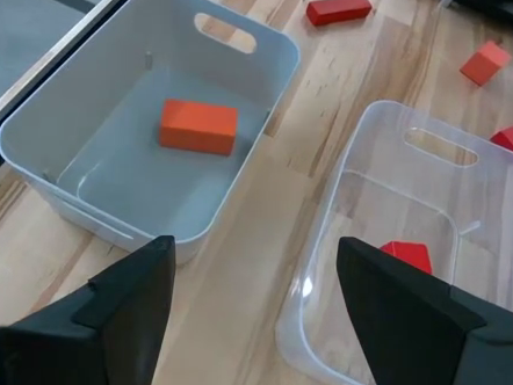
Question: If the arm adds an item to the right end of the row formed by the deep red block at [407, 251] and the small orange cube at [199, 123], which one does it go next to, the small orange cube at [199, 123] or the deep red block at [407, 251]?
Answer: the deep red block

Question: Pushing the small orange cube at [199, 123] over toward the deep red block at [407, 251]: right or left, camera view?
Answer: right

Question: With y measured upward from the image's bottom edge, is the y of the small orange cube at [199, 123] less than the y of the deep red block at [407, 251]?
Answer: no

